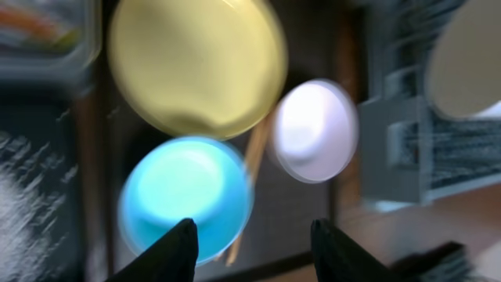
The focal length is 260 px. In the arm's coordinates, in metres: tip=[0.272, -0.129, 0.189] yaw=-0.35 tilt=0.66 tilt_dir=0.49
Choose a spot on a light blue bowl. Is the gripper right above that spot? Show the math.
Light blue bowl: pixel (189, 182)
Where the gripper would land: (166, 175)
Gap right in the picture: about 0.025 m
Gap up in the picture: about -0.009 m
Picture right, in the arm's axes = (cos(yaw), sin(yaw)) = (cos(-0.35), sin(-0.35)) = (0.939, -0.343)
Picture up, in the arm's axes = (-sin(yaw), cos(yaw)) = (0.343, 0.939)
Move = gap right * picture right + gap up * picture up = 0.025 * (0.939, -0.343) + (-0.009) * (0.343, 0.939) = (0.020, -0.017) m
New position = tip + move = (0.272, -0.129) + (0.020, -0.017) = (0.292, -0.146) m
Distance to move = sqrt(0.020^2 + (-0.017)^2) = 0.026 m
Lined up (within 0.02 m)? 0.026 >= 0.02, so no
